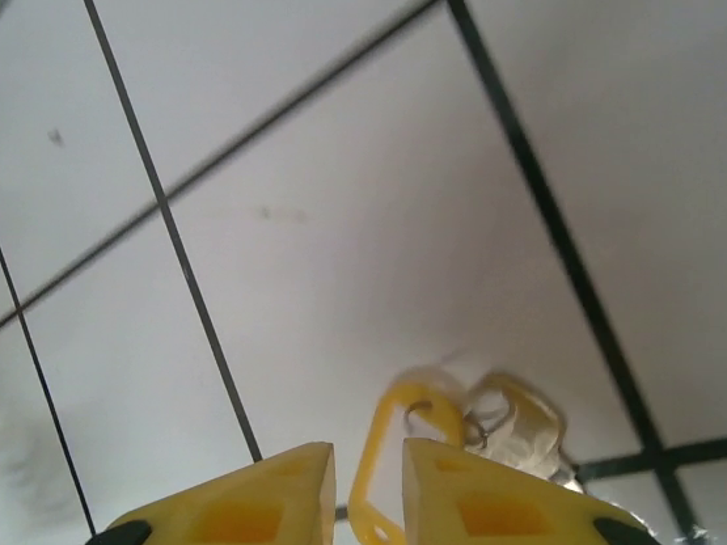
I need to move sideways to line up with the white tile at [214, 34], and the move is 41 mm left.
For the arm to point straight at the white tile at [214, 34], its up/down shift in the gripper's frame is 69 mm up.
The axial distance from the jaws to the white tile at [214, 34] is 84 mm.
